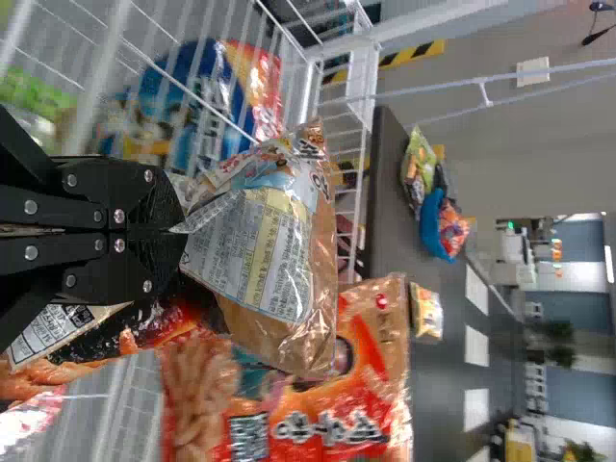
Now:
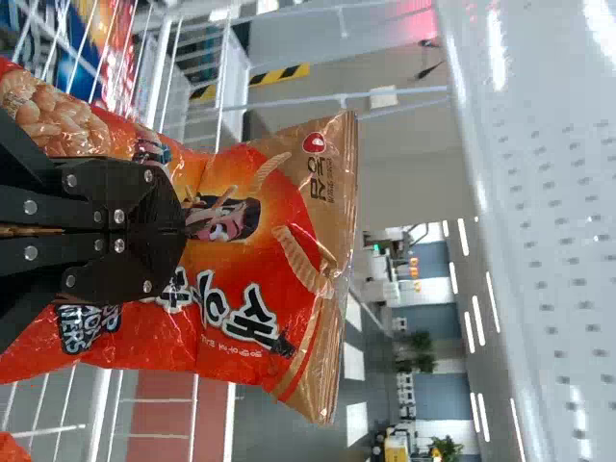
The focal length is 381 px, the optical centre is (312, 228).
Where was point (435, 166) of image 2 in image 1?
[596, 153]
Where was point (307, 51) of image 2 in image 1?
[443, 24]
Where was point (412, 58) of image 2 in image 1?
[575, 20]
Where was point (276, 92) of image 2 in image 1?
[408, 76]
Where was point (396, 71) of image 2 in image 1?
[553, 38]
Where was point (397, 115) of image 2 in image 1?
[550, 95]
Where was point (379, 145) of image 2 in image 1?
[524, 130]
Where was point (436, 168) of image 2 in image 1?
[597, 155]
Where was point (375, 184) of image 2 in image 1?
[516, 172]
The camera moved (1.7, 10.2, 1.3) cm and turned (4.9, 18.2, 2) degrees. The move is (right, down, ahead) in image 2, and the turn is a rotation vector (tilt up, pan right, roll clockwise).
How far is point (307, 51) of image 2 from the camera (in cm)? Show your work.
Match in image 1: (443, 24)
Lens distortion: small
With the camera's turn undone = (443, 24) rotated by (-4.9, -18.2, -2) degrees = (309, 71)
Disparity in y = 71 - 51 = 20 px
Pixels from centre = 71 - 228 = -157 px
Depth = (focal length * move down - pixels from centre * move ahead) / disparity = (381 * 10.2 - (-157) * 1.3) / 20 = (3886.2 - (-204.1)) / 20 = 4090.3 / 20 = 204.5 cm
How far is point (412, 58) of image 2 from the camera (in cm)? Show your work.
Match in image 1: (575, 20)
Lens distortion: small
With the camera's turn undone = (575, 20) rotated by (-4.9, -18.2, -2) degrees = (413, 80)
Disparity in y = 80 - 58 = 22 px
Pixels from centre = 80 - 228 = -148 px
Depth = (focal length * move down - pixels from centre * move ahead) / disparity = (381 * 10.2 - (-148) * 1.3) / 22 = (3886.2 - (-192.4)) / 22 = 4078.6 / 22 = 185.4 cm
